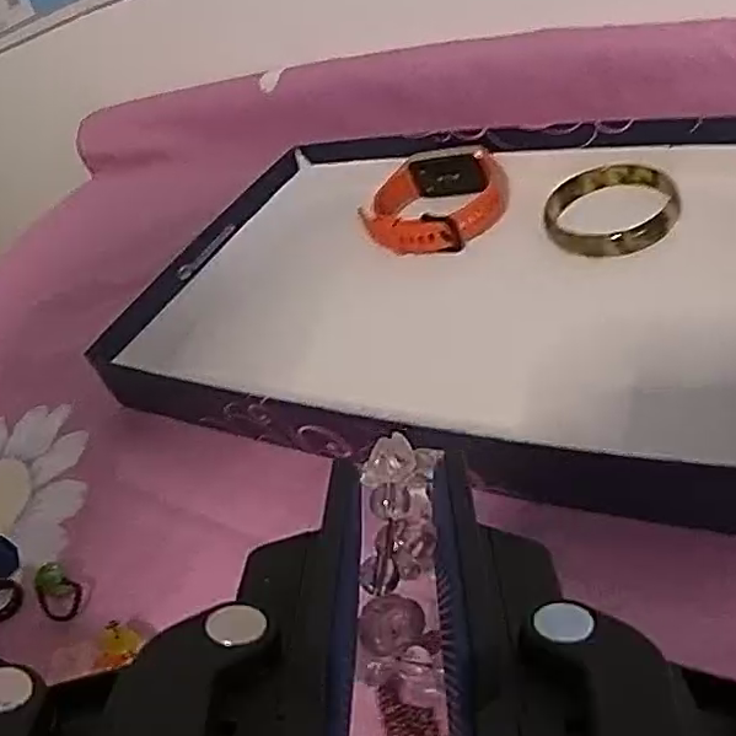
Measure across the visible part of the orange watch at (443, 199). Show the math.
True size: about 7.0 cm
Opposite edges: (382, 245), (494, 161)
Apparent size = sqrt((494 - 382)^2 + (245 - 161)^2) = 140 px
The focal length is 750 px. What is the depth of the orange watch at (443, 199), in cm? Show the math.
Depth = focal length * true size / apparent size = 750 * 7.0 / 140 = 37.5 cm
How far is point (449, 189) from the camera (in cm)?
38.5
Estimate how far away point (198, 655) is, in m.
0.074
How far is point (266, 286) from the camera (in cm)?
38.3
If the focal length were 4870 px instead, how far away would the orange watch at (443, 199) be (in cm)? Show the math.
Depth = focal length * true size / apparent size = 4870 * 7.0 / 140 = 243.5 cm
